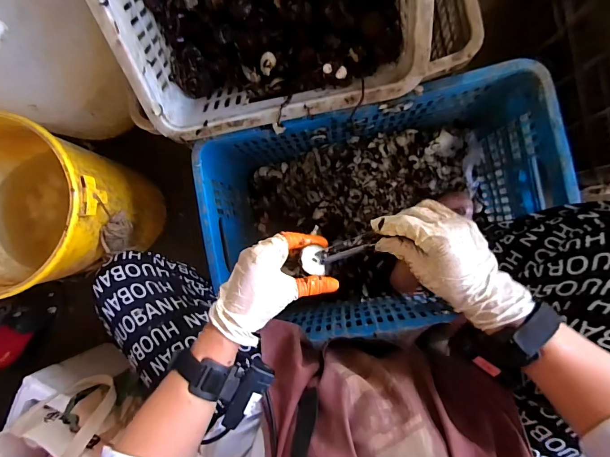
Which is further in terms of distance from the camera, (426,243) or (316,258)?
(316,258)

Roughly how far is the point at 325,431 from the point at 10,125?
0.737 meters

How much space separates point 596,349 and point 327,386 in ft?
0.817

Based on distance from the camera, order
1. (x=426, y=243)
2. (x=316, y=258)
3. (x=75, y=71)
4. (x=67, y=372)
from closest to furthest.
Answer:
(x=426, y=243), (x=316, y=258), (x=75, y=71), (x=67, y=372)

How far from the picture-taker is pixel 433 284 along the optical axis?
366mm

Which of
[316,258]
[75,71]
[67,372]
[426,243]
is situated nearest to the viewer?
[426,243]

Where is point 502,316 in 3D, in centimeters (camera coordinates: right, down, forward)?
(17.9, 8.0, 34.4)

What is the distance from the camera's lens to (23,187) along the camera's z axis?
2.390 feet

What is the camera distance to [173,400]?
334 mm

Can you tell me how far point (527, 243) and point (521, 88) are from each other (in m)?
0.243

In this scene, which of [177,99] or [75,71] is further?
[75,71]

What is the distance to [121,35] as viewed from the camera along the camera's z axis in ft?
1.318

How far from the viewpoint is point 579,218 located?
407 millimetres

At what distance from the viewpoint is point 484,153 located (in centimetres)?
71.2

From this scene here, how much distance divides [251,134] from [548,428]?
1.647 ft

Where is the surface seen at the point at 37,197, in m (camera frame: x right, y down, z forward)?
(-0.586, -0.067, 0.749)

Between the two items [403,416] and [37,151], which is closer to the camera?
[403,416]

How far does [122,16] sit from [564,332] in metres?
0.561

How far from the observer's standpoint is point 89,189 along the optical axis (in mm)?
543

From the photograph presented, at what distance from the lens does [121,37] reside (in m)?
0.403

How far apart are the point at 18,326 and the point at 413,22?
1.012 metres

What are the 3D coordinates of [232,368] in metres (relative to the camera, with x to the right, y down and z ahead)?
(-0.076, 0.145, 0.370)

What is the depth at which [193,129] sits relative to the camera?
48.4cm
